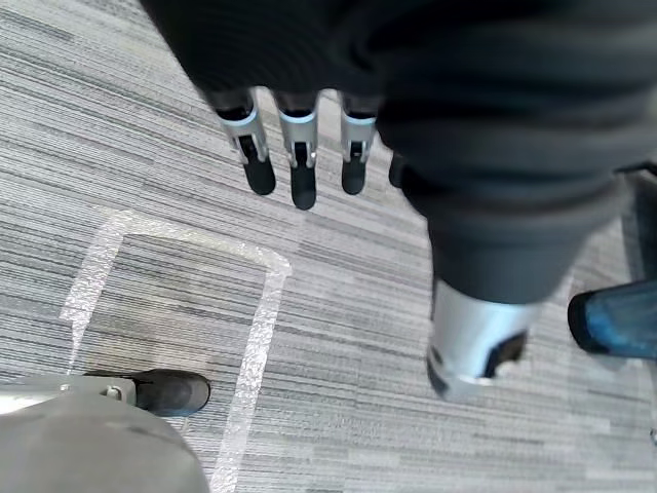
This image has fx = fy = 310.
Q1. whats closer to the camera the surface at (401, 245) or the surface at (6, 220)
A1. The surface at (6, 220) is nearer the lens.

Q2. From the camera, how far is the surface at (317, 375)? I need it in millimeters.
A2. Roughly 580mm from the viewpoint.

Q3. Tell me the distance between the surface at (506, 369) and the surface at (401, 245). I need it in millimeters.
A3. Looks like 627mm.

